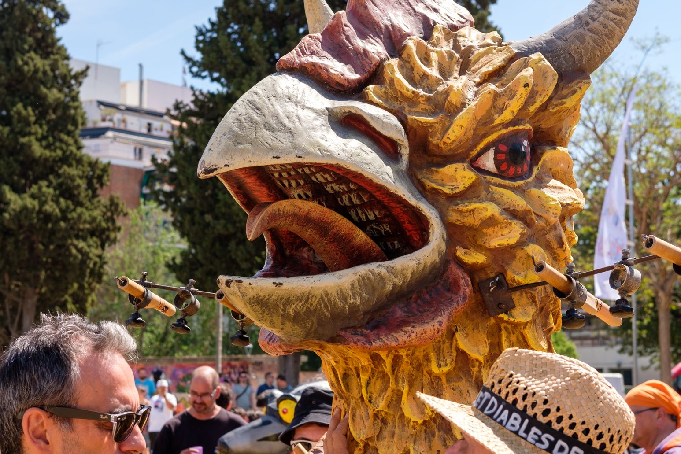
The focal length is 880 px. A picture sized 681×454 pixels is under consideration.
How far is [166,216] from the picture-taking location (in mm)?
45307

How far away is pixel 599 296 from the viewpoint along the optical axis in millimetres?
13862

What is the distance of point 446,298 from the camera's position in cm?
239

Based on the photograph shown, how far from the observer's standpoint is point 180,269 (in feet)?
64.9

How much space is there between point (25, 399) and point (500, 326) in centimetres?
130

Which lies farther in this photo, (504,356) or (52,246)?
(52,246)

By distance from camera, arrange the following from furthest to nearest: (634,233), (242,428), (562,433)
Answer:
(634,233), (242,428), (562,433)

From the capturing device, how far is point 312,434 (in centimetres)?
423

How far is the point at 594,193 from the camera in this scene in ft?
78.7

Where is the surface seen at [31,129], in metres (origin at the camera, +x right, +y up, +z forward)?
(-8.69, 2.74, 24.68)

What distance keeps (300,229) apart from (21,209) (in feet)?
75.7

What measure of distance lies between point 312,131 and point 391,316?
1.76ft

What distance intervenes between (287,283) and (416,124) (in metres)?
0.59

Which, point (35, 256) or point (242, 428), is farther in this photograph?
point (35, 256)

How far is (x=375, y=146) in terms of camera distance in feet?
7.68

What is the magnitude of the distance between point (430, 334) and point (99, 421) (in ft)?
2.86

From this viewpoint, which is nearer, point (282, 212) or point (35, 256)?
point (282, 212)

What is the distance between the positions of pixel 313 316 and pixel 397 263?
257 mm

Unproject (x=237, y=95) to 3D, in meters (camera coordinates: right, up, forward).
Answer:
(-2.15, 2.74, 18.37)

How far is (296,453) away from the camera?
420 cm

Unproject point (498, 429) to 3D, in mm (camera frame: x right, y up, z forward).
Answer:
(355, -456, 2006)

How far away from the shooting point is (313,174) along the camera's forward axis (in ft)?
7.84

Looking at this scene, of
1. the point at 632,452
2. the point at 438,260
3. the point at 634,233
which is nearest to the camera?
the point at 438,260
